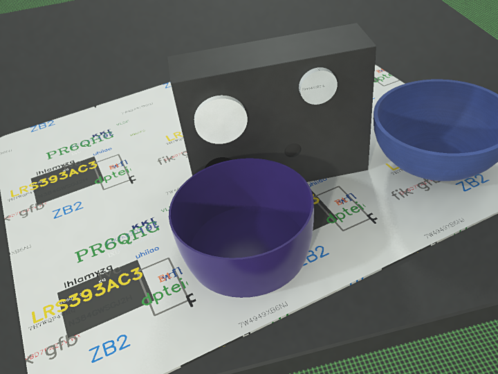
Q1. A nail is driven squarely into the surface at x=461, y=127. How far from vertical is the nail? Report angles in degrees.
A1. 44 degrees

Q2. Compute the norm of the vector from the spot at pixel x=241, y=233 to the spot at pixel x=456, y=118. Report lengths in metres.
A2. 0.286 metres

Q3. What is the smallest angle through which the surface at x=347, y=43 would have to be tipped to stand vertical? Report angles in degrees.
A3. 90 degrees

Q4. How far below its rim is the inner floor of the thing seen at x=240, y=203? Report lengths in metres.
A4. 0.058 metres

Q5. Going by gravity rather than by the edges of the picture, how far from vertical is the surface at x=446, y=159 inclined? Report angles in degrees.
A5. 0 degrees

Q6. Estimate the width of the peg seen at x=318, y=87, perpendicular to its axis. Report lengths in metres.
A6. 0.036 metres

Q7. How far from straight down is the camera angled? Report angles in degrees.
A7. 49 degrees

